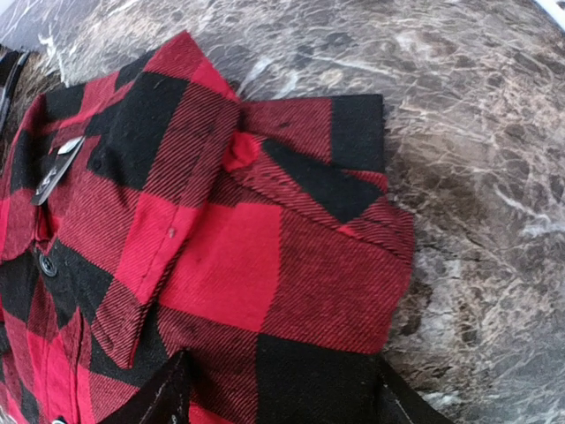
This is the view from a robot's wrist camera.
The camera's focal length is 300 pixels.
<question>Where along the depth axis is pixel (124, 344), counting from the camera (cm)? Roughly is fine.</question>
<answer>About 9 centimeters</answer>
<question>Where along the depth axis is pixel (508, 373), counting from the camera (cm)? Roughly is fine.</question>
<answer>About 8 centimeters</answer>
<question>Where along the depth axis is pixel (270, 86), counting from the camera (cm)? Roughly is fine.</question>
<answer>About 12 centimeters</answer>
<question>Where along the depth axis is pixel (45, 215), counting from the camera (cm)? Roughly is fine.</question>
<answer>About 12 centimeters</answer>
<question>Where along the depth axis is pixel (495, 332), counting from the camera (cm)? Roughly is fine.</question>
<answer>About 8 centimeters</answer>
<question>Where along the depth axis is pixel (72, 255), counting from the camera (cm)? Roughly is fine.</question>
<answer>About 10 centimeters</answer>
